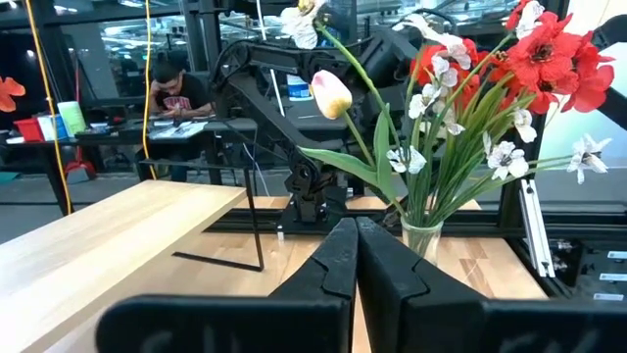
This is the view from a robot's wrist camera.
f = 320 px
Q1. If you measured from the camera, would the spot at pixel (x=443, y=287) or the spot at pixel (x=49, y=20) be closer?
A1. spot at pixel (x=443, y=287)

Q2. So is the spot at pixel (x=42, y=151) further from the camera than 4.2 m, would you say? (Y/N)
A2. N.

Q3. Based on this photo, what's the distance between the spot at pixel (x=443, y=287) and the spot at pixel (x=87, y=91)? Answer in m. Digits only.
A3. 4.25

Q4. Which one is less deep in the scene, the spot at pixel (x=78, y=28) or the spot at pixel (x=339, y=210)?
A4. spot at pixel (x=339, y=210)

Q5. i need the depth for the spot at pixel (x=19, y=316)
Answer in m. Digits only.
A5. 0.25

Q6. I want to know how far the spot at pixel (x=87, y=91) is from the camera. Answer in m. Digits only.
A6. 3.37

